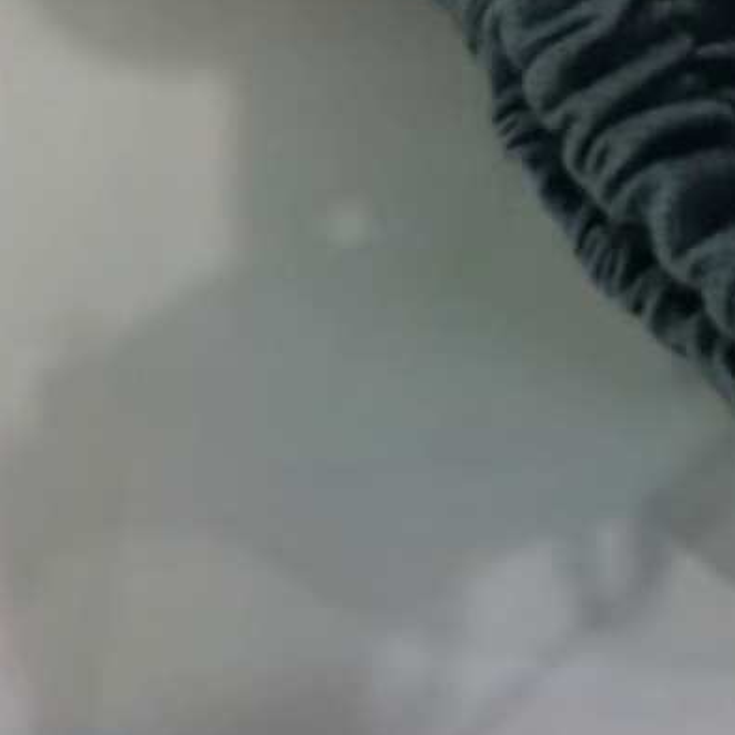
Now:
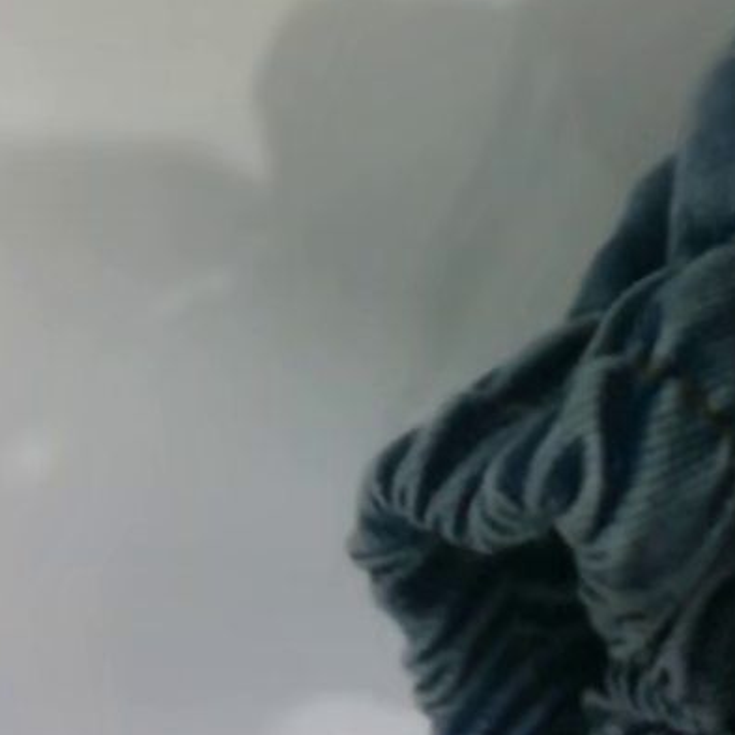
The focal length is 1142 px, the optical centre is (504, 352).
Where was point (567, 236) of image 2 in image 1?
out of view
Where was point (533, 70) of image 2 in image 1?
out of view
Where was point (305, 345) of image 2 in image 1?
out of view
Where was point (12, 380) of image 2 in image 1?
out of view
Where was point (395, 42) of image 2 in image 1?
out of view
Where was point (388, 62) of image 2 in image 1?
out of view
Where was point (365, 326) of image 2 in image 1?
out of view
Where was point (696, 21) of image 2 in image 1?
out of view
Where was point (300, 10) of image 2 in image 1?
out of view
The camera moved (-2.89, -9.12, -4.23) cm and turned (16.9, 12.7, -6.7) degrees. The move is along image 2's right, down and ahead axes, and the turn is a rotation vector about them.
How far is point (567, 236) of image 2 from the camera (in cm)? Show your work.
Match in image 1: out of view, so can't triangulate
Depth by eye ≈ 29.2 cm
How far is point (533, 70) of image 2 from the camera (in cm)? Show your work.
Match in image 1: out of view, so can't triangulate
Depth by eye ≈ 28.6 cm
